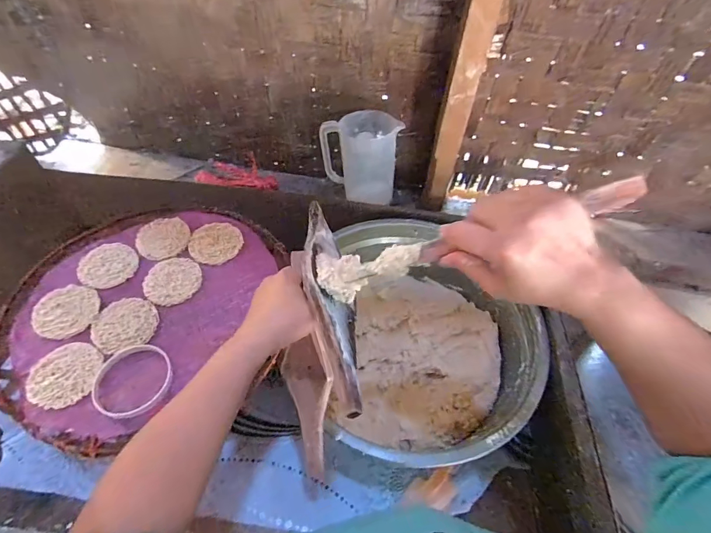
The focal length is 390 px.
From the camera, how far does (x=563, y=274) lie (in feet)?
0.91

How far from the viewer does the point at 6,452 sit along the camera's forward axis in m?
0.60

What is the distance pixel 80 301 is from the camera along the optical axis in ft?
1.75

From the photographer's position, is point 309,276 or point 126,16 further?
point 126,16

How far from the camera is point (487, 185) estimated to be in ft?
2.90

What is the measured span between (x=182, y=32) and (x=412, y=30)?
0.41m

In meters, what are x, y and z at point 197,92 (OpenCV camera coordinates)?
(-0.319, -0.352, 0.786)

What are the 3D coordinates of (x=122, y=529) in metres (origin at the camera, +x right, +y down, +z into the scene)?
(-0.165, 0.187, 0.275)

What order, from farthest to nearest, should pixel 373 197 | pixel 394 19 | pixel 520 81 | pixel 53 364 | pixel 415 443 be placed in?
pixel 373 197
pixel 520 81
pixel 394 19
pixel 415 443
pixel 53 364

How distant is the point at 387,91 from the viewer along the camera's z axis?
72.2cm

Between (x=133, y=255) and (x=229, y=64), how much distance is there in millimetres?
401

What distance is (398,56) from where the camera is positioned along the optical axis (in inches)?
26.23

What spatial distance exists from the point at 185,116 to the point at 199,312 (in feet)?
1.69

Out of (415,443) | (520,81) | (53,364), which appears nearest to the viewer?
(53,364)

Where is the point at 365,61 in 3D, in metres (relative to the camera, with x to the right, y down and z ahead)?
(0.017, -0.361, 0.683)

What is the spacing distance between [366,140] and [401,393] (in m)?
0.46

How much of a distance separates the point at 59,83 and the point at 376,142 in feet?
2.28

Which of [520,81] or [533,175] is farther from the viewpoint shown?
[533,175]

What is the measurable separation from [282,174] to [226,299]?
1.442 feet

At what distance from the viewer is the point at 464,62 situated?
575 millimetres

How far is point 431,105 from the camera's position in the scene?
73.4cm

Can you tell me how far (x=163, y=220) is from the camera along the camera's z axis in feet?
2.06

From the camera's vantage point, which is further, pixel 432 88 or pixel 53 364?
pixel 432 88
